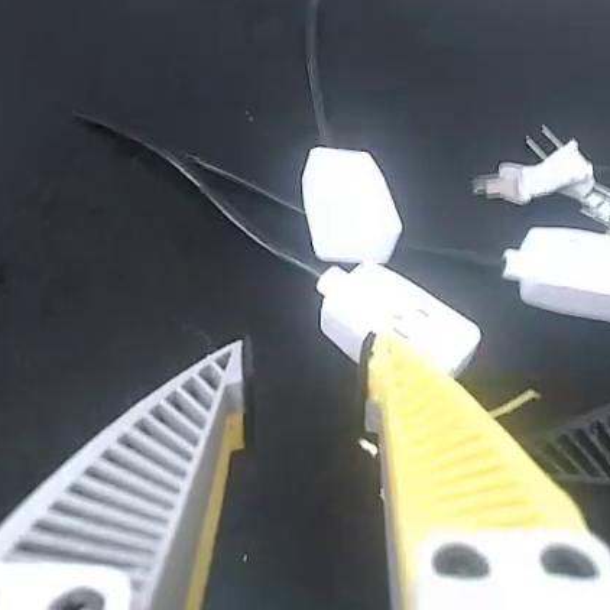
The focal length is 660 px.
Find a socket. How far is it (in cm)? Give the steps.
Position in the image: (350, 203)
Edge pixels: (302, 205), (395, 205)
Apparent span = 395 - 302 = 93 px
Real span ~ 3.4 cm
Distance from the camera = focal length * real span / apparent span = 660 * 3.4 / 93 = 24.1 cm
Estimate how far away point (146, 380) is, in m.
0.20
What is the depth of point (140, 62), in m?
0.30
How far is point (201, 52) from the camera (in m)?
0.31
